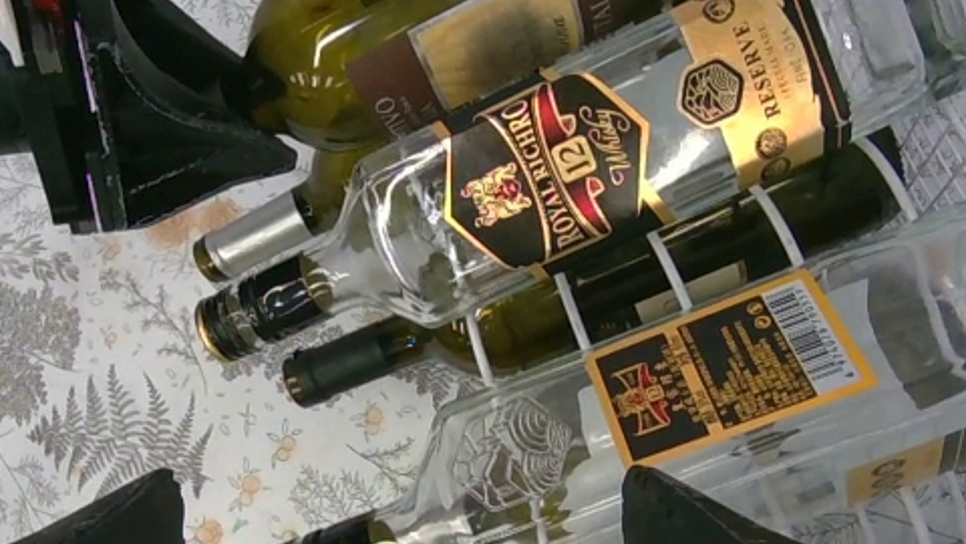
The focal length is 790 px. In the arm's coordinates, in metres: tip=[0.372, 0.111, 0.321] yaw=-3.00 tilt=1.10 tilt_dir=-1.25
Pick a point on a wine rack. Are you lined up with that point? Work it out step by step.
Wine rack: pixel (956, 538)
Spot straight below the gripper: (515, 511)
Offset right in the image ≈ 0.173 m
Offset up in the image ≈ -0.010 m
Image right, in the arm's axes = (cos(yaw), sin(yaw)) = (cos(-3.00), sin(-3.00)) = (-0.990, -0.141)
Image up, in the arm's axes = (-sin(yaw), cos(yaw)) = (0.141, -0.990)
Move = offset right * image right + offset up * image up = 0.173 * (-0.990, -0.141) + (-0.010) * (0.141, -0.990) = (-0.173, -0.014) m
Target = tip + move = (0.372, 0.111) + (-0.173, -0.014) = (0.199, 0.097) m
Length of the move = sqrt((-0.173)^2 + (-0.014)^2) = 0.174 m
Lined up (within 0.02 m)? 0.174 >= 0.02, so no
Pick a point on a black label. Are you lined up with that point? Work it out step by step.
Black label: pixel (546, 168)
Spot straight below the gripper: (515, 511)
Offset right in the image ≈ 0.015 m
Offset up in the image ≈ 0.111 m
Image right, in the arm's axes = (cos(yaw), sin(yaw)) = (cos(-3.00), sin(-3.00)) = (-0.990, -0.141)
Image up, in the arm's axes = (-sin(yaw), cos(yaw)) = (0.141, -0.990)
Move = offset right * image right + offset up * image up = 0.015 * (-0.990, -0.141) + 0.111 * (0.141, -0.990) = (0.001, -0.112) m
Target = tip + move = (0.372, 0.111) + (0.001, -0.112) = (0.373, -0.001) m
Length of the move = sqrt(0.001^2 + (-0.112)^2) = 0.112 m
Lined up (within 0.02 m)? 0.112 >= 0.02, so no
